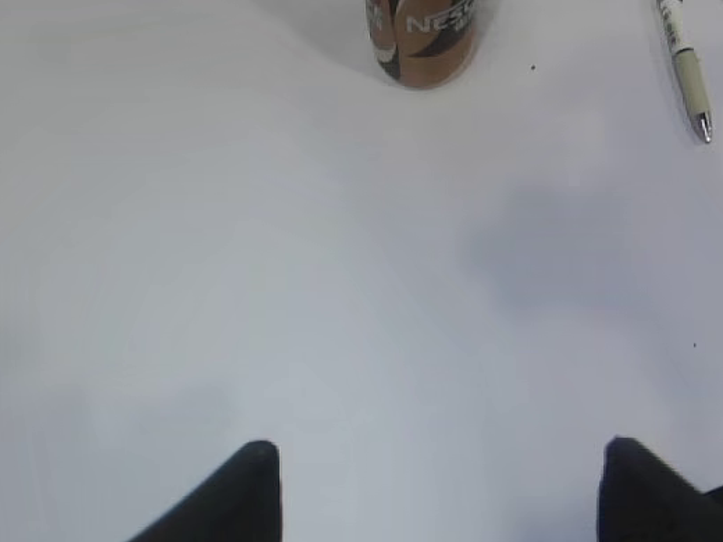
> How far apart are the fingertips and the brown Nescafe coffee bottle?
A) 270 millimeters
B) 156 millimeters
A
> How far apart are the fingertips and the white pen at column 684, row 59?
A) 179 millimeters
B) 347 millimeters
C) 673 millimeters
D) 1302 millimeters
B
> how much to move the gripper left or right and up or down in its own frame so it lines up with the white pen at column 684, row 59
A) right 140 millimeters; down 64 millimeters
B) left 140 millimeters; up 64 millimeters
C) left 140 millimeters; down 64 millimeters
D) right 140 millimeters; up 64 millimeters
D
